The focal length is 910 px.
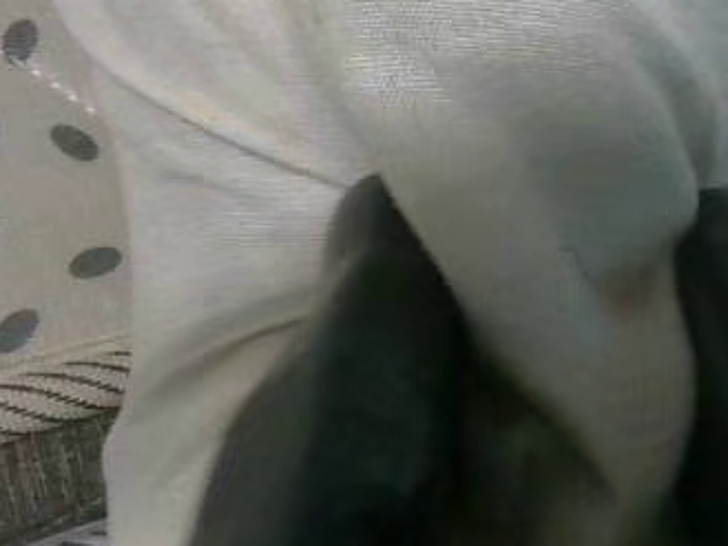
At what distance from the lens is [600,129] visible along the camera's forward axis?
0.067 metres

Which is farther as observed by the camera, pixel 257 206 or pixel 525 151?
pixel 257 206

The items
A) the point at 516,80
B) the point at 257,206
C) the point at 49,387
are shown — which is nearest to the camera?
the point at 516,80

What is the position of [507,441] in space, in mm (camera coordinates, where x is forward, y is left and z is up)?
(71, -11, -13)

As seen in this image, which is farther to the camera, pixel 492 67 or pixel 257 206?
pixel 257 206

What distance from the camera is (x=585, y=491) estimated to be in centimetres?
7.0

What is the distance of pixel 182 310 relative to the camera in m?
0.110

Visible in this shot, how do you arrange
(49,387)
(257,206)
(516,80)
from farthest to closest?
(49,387) > (257,206) > (516,80)

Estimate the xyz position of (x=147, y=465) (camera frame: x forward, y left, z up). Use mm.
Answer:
(108, 24, -21)

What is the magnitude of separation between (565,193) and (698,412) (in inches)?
0.76

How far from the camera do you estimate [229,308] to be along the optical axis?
10.4cm

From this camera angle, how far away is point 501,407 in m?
0.072

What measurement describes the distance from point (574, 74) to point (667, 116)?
0.034 feet

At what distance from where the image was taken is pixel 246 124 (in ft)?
0.323

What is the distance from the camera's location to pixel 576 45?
0.214 ft

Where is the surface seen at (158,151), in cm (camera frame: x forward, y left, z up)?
(11.3, 2.5, 1.5)

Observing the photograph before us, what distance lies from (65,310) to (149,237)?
0.177 feet

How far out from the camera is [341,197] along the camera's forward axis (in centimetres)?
8.7

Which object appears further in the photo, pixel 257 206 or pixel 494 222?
pixel 257 206

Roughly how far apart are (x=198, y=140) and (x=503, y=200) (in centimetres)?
5.0

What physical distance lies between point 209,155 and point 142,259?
0.059 ft

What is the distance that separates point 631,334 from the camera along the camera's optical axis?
0.068m
